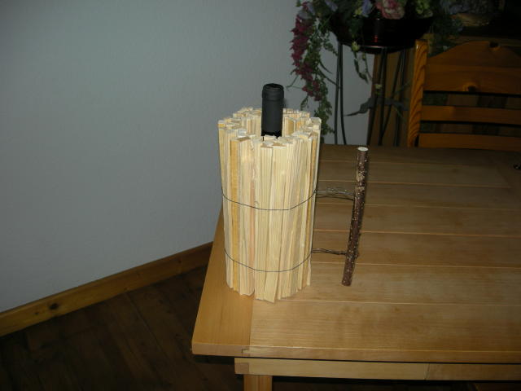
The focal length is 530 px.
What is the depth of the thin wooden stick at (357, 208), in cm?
77.7
